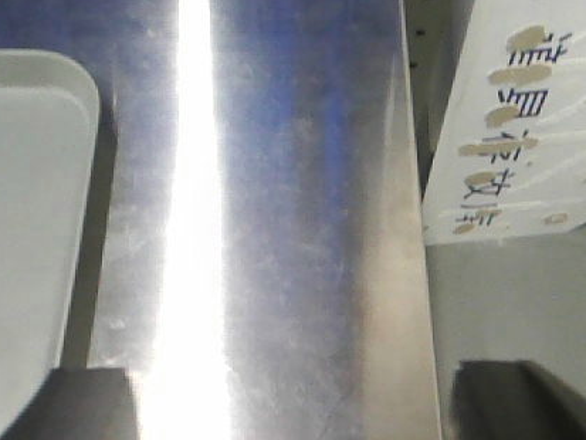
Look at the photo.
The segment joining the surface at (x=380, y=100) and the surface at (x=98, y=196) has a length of 5.3 in.
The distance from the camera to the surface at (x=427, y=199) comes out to 41.4 in.
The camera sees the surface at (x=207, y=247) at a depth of 11.4 in.
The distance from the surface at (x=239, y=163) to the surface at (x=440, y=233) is 34.5 in.
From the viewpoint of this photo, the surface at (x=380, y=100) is 12.7 in away.
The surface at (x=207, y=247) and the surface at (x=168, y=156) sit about 1.9 in from each other.
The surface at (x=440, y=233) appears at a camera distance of 45.0 in.
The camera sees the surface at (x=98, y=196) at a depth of 11.8 in.
